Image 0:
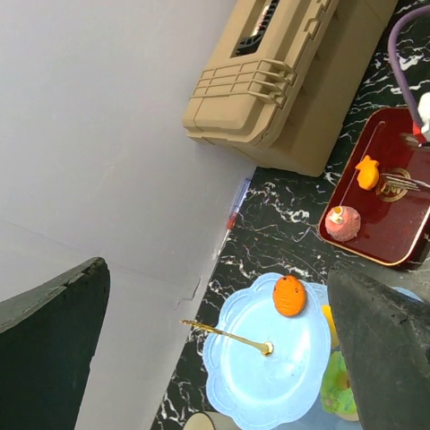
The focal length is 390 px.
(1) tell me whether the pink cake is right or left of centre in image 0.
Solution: right
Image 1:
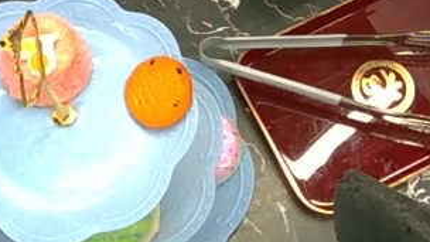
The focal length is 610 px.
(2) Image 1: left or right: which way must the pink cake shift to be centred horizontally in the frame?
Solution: right
